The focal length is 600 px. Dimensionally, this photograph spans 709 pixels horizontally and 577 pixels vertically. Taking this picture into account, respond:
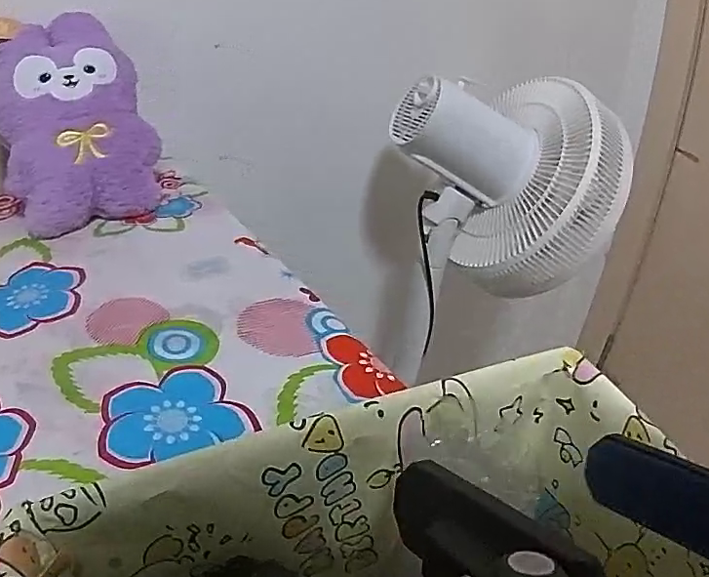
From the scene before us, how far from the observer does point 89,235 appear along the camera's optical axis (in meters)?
0.460

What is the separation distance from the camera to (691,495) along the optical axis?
0.383 feet

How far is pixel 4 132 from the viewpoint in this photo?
0.450m

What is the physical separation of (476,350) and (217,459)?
107.1 cm

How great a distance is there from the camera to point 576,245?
62.1 centimetres

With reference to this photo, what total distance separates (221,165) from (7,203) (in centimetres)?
25.4

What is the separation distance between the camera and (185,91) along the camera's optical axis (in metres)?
0.620

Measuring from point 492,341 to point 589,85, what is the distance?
539 millimetres

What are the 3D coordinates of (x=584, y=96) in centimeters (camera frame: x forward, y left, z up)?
(64.4, -27.0, 23.3)

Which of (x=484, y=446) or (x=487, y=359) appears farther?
(x=487, y=359)

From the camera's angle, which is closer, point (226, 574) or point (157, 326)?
point (226, 574)

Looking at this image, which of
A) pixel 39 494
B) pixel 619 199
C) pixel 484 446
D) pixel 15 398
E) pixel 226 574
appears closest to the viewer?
pixel 226 574

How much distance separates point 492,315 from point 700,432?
48.7cm

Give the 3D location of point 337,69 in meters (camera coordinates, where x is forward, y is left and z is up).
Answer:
(0.712, 0.012, 0.272)

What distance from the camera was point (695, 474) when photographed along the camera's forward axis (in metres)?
0.118

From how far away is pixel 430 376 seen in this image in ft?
3.703

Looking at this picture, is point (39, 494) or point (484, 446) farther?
point (39, 494)

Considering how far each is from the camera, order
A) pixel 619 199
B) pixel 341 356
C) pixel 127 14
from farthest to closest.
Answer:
pixel 619 199, pixel 127 14, pixel 341 356

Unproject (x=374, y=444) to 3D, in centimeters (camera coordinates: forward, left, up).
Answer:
(17.1, -0.6, -4.5)

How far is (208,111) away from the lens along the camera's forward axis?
2.118 feet

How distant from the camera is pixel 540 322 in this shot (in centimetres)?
125.3

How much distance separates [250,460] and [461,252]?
0.608 meters

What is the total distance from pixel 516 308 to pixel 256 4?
78.0cm
